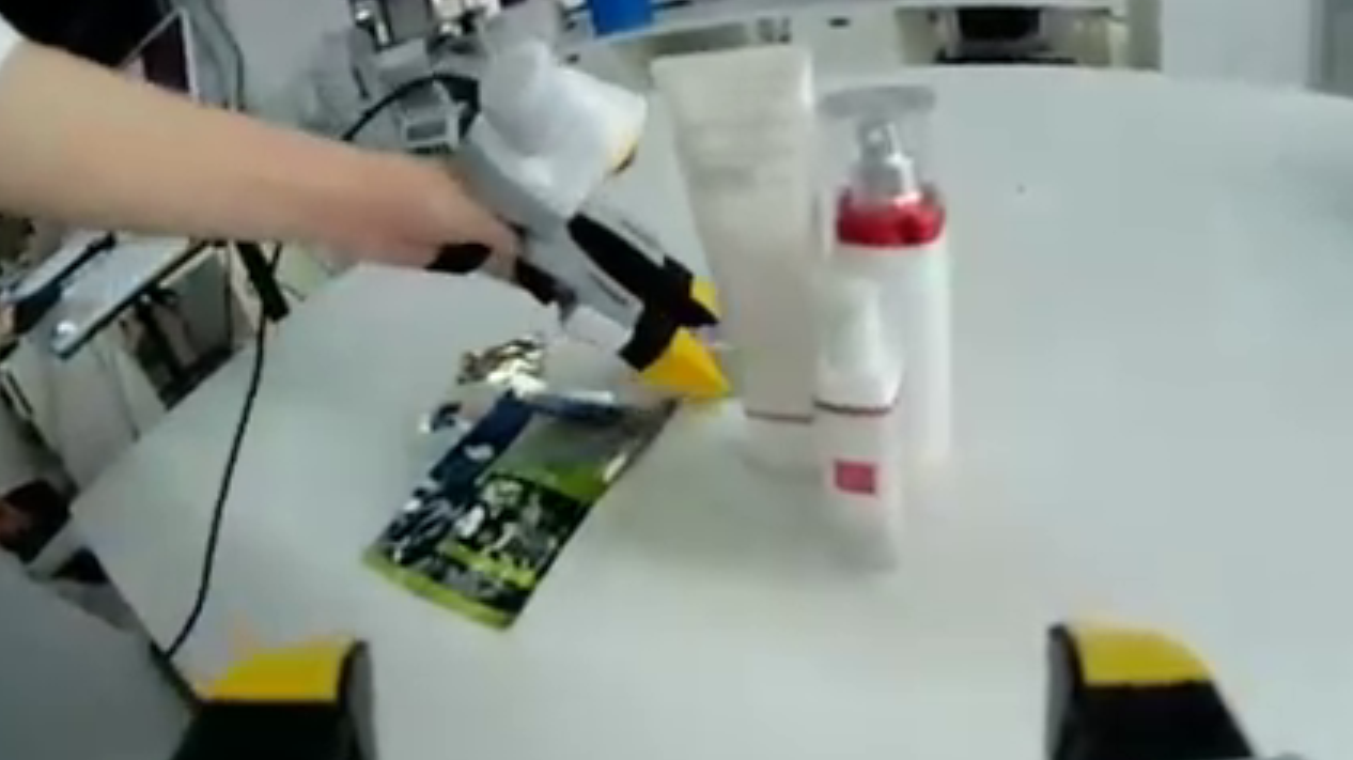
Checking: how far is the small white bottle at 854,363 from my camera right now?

~20.6 centimetres

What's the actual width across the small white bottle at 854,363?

~2.8 centimetres

